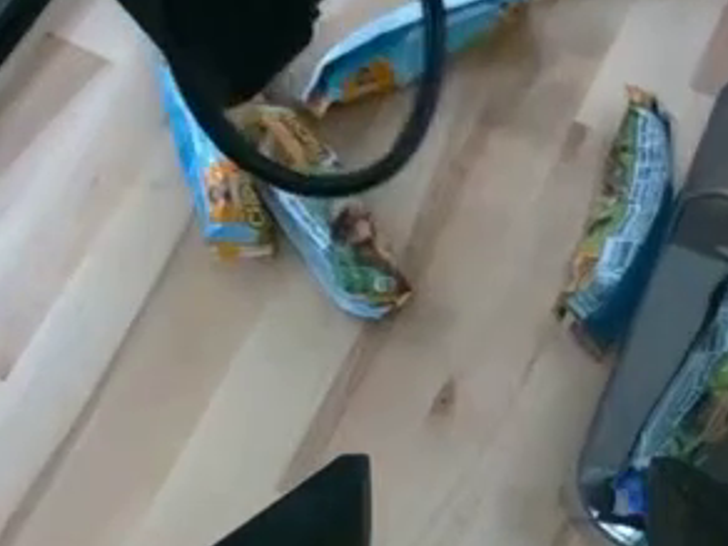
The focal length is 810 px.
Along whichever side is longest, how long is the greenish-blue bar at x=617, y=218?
0.115 meters
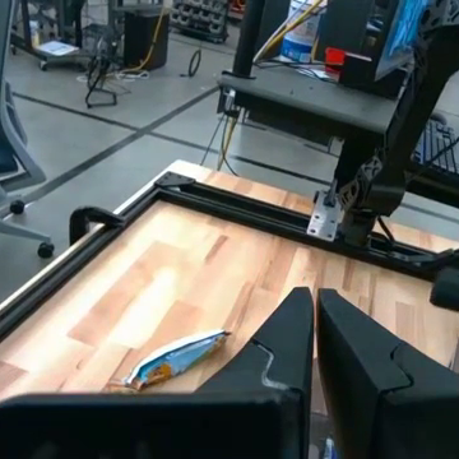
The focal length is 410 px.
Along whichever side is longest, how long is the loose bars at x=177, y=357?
0.126 meters
